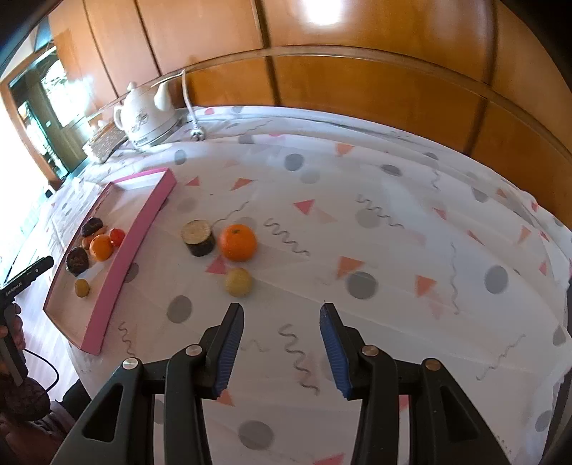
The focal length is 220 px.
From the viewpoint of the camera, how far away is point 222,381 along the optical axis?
0.069 metres

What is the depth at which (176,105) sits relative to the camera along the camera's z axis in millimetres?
496

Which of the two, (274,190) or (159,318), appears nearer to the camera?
(159,318)

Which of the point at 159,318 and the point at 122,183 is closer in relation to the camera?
the point at 159,318

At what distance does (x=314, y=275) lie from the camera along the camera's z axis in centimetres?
21.5

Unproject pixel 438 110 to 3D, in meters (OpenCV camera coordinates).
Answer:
(0.257, -0.227, 0.234)

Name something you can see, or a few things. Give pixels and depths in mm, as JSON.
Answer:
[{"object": "small yellow fruit", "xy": [237, 282], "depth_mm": 200}, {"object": "tray", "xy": [132, 243], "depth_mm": 244}, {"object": "dark cut cylinder", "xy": [197, 238], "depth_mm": 228}]

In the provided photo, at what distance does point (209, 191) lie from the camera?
0.305m

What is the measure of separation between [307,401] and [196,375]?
127mm

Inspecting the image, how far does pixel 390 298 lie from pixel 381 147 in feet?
0.795

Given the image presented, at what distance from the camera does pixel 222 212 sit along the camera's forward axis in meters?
0.280

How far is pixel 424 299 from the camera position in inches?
7.11

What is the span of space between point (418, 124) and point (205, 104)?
50.5 cm

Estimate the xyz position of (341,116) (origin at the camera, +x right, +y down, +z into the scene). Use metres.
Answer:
(0.111, -0.242, 0.336)

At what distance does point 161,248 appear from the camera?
0.843 feet

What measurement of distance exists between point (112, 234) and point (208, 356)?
0.284 meters

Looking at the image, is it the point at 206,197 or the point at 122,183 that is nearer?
the point at 206,197

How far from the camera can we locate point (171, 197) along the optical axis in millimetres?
309
